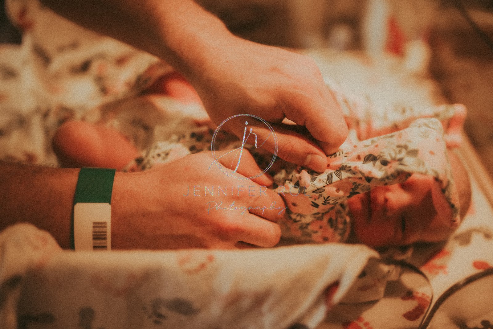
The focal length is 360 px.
Looking at the picture, what's the actual width of the green hospital wristband at column 93, row 210? Report lengths in m.

0.027

How far away does the green hospital wristband at column 93, row 210 sit from the point where this was shot? Report lengths in m.

0.265

